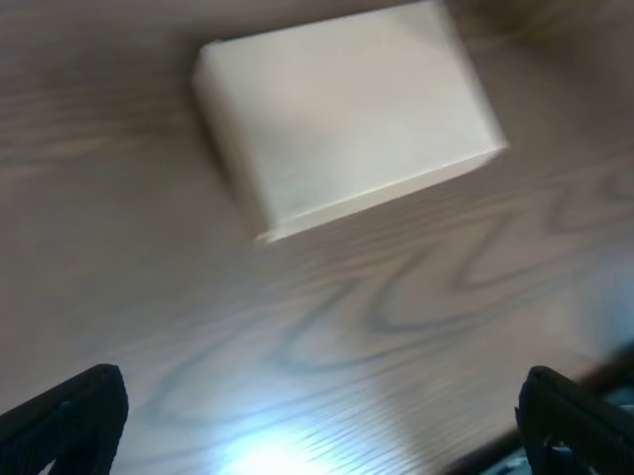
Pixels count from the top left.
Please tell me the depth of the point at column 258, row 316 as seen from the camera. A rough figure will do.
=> 38 centimetres
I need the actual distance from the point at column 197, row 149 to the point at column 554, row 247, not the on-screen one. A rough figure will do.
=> 39 centimetres
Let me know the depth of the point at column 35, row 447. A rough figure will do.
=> 7 centimetres
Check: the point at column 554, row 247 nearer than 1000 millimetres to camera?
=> Yes
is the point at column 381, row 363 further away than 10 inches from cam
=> Yes
